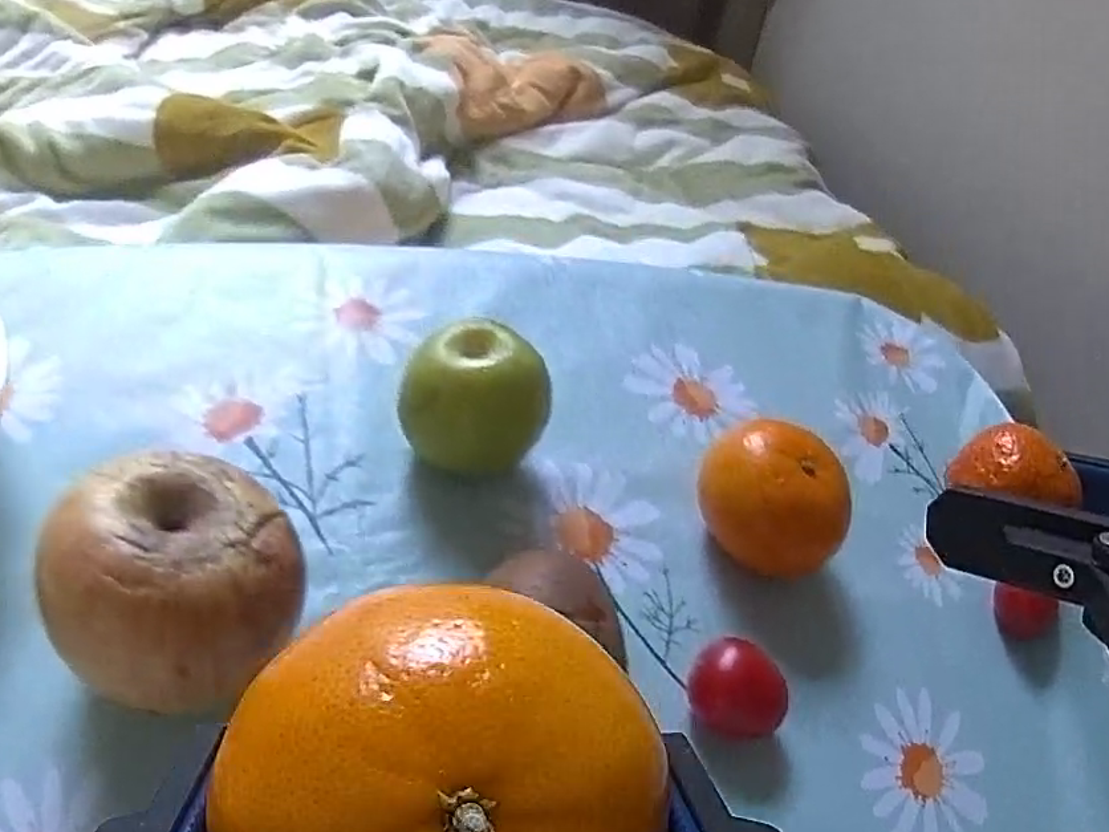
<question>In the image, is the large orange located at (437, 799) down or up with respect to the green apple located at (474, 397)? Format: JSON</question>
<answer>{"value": "down"}</answer>
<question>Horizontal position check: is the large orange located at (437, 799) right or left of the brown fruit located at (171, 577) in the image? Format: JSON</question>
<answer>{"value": "right"}</answer>
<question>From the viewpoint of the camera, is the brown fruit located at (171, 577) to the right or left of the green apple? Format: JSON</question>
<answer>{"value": "left"}</answer>
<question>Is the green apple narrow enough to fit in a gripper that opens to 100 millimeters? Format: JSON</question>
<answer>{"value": true}</answer>
